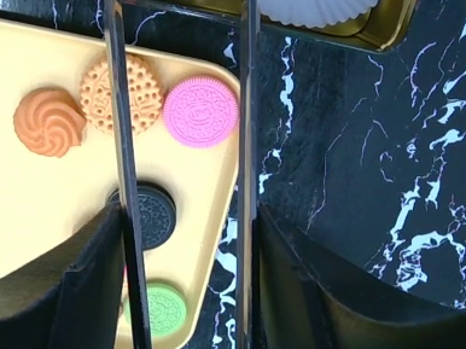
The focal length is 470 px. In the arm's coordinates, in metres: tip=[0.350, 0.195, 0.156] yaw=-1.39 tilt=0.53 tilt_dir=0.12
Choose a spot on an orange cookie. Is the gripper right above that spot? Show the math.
Orange cookie: at (145, 89)
Where the gripper would land: (183, 108)
Offset right in the picture ≈ -0.021 m
Offset up in the picture ≈ 0.013 m
Picture right, in the arm's axes = (cos(yaw), sin(yaw)) = (cos(-1.39), sin(-1.39)) = (0.180, -0.984)
Picture up, in the arm's axes = (-sin(yaw), cos(yaw)) = (0.984, 0.180)
Move = offset right × picture right + offset up × picture up = -0.021 × (0.180, -0.984) + 0.013 × (0.984, 0.180) = (0.009, 0.023) m
Goal = tip + move = (0.350, 0.195) + (0.009, 0.023) = (0.359, 0.218) m
Distance to move = √(0.009² + 0.023²) = 0.025 m
Lined up (within 0.02 m)? 0.025 ≥ 0.02, so no
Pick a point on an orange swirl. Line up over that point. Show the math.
Orange swirl: at (48, 122)
Where the gripper would land: (183, 108)
Offset right in the picture ≈ -0.077 m
Offset up in the picture ≈ -0.004 m
Picture right, in the arm's axes = (cos(yaw), sin(yaw)) = (cos(-1.39), sin(-1.39)) = (0.180, -0.984)
Picture up, in the arm's axes = (-sin(yaw), cos(yaw)) = (0.984, 0.180)
Move = offset right × picture right + offset up × picture up = -0.077 × (0.180, -0.984) + (-0.004) × (0.984, 0.180) = (-0.018, 0.075) m
Goal = tip + move = (0.350, 0.195) + (-0.018, 0.075) = (0.332, 0.270) m
Distance to move = √((-0.018)² + 0.075²) = 0.077 m
Already lined up (within 0.02 m)? 0.077 ≥ 0.02, so no
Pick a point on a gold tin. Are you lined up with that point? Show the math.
Gold tin: at (378, 29)
Where the gripper would land: (183, 108)
Offset right in the picture ≈ 0.103 m
Offset up in the picture ≈ 0.045 m
Picture right, in the arm's axes = (cos(yaw), sin(yaw)) = (cos(-1.39), sin(-1.39)) = (0.180, -0.984)
Picture up, in the arm's axes = (-sin(yaw), cos(yaw)) = (0.984, 0.180)
Move = offset right × picture right + offset up × picture up = 0.103 × (0.180, -0.984) + 0.045 × (0.984, 0.180) = (0.063, -0.093) m
Goal = tip + move = (0.350, 0.195) + (0.063, -0.093) = (0.413, 0.102) m
Distance to move = √(0.063² + (-0.093)²) = 0.112 m
Lined up (within 0.02 m)? 0.112 ≥ 0.02, so no
